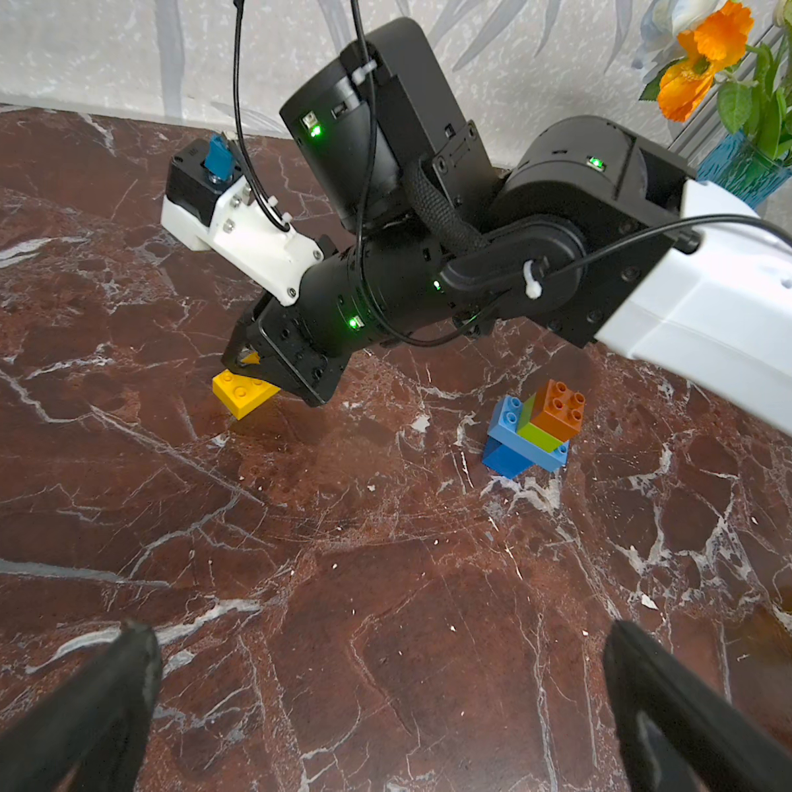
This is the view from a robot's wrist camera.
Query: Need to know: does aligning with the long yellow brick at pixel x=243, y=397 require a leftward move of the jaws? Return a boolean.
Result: True
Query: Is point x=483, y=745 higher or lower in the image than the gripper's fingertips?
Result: Lower
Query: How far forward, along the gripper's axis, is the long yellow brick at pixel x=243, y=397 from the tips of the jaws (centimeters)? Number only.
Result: 24.1
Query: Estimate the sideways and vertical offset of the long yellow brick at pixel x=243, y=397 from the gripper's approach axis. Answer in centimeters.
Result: left 10.6, down 6.9
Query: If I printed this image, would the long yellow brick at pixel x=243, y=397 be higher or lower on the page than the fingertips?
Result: Higher
